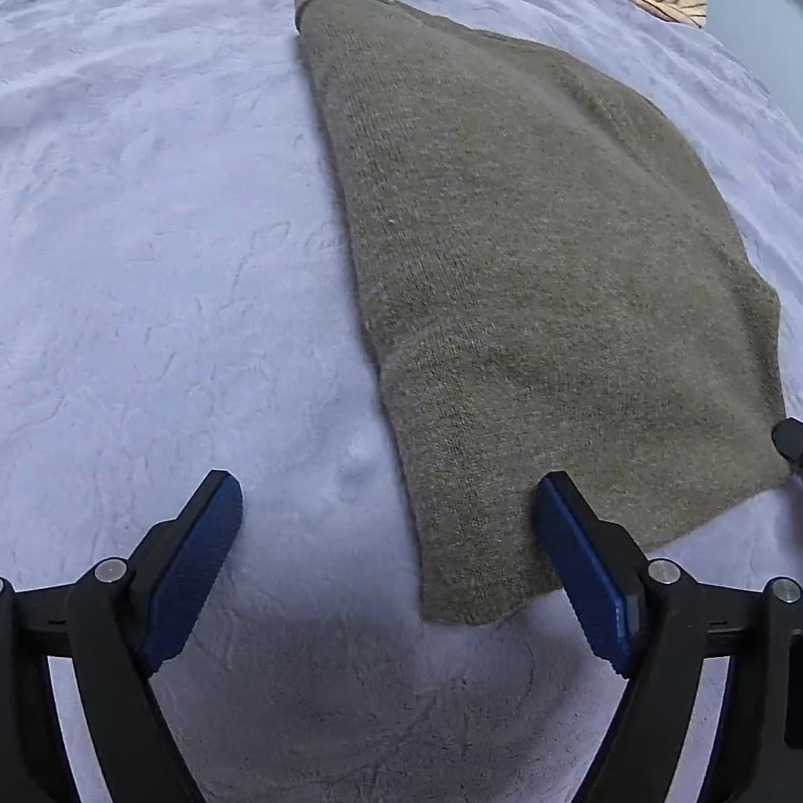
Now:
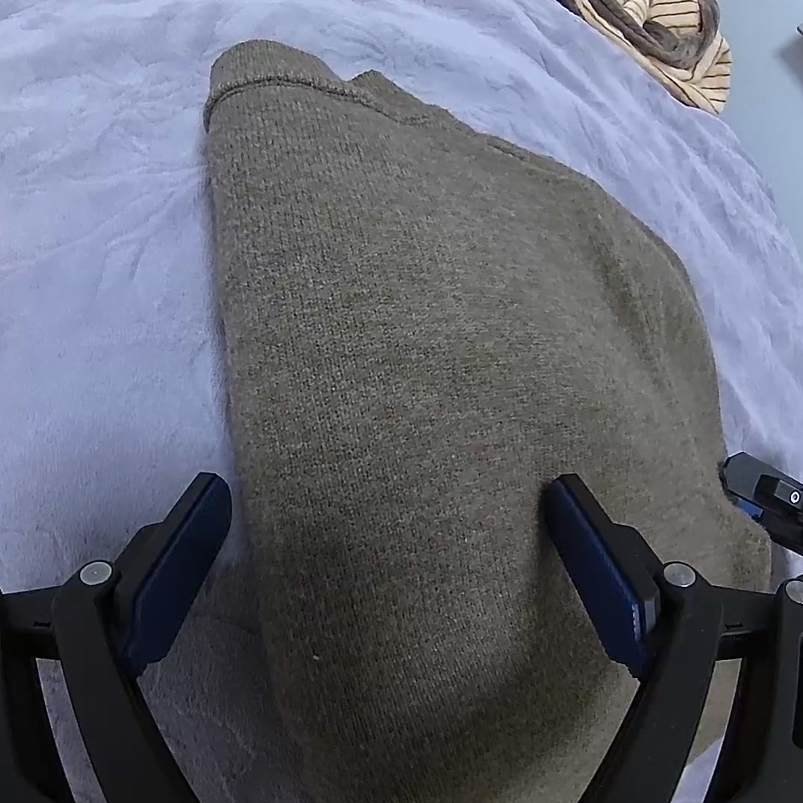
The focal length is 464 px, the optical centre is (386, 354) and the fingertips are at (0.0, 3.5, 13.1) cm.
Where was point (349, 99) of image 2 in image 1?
[385, 6]
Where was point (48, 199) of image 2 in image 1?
[184, 85]
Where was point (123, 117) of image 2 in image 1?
[227, 43]
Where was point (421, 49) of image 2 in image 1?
out of view
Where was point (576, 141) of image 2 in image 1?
[546, 35]
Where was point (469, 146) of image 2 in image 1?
[466, 36]
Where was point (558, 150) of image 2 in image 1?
[531, 38]
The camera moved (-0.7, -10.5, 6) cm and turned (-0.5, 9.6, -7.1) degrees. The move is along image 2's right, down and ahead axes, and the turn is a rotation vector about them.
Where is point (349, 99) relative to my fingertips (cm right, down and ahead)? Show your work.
In image 1: (385, 6)
Lens distortion: too large to triangulate
Depth by eye ≈ 13.4 cm
Right of the camera ≈ -1.2 cm
Down from the camera ≈ -8.3 cm
From the fingertips = (right, down, depth) − fingertips = (-1.2, -8.3, 13.4) − (0.0, 3.5, 13.1) = (-1.2, -11.8, 0.3) cm
Would closing now pinch that exact spot? no
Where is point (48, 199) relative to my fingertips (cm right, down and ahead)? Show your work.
In image 1: (184, 85)
Lens distortion: too large to triangulate
Depth by eye ≈ 11.4 cm
Right of the camera ≈ -10.9 cm
Down from the camera ≈ -5.0 cm
From the fingertips = (right, down, depth) − fingertips = (-10.9, -5.0, 11.4) − (0.0, 3.5, 13.1) = (-10.9, -8.5, -1.7) cm
Would closing now pinch that exact spot? no
